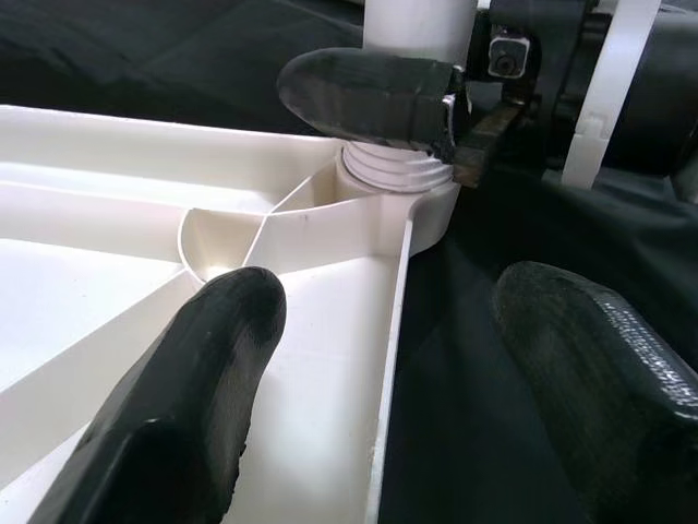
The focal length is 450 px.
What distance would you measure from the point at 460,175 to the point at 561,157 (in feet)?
0.12

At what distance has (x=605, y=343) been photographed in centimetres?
6.5

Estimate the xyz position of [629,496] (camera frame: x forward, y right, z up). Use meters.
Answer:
(0.060, 0.038, -0.032)

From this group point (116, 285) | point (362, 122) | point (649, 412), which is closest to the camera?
point (649, 412)

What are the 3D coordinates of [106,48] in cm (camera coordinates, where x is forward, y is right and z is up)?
(29.1, -16.2, 14.1)

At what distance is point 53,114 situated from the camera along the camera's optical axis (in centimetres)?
20.5

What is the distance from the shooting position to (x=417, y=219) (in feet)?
0.59

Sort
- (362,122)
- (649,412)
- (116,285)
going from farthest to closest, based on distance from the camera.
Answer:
(116,285), (362,122), (649,412)

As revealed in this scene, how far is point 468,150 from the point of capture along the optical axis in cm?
12.4

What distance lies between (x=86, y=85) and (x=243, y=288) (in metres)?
0.25

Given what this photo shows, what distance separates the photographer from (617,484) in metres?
0.06

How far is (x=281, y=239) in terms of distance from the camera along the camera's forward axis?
17.0 cm

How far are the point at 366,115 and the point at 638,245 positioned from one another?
0.15m

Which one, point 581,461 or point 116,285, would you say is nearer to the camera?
point 581,461

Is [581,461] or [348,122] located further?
[348,122]

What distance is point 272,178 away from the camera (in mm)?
206

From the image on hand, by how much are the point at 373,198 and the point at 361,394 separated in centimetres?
7.3

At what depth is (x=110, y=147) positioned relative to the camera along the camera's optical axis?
0.21 metres

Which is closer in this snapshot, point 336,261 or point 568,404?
point 568,404

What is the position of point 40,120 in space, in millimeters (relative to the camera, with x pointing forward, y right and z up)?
(210, -148, 67)

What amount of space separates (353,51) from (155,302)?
0.333 feet

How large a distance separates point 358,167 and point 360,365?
74 millimetres

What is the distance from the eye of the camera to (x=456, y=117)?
0.12 meters
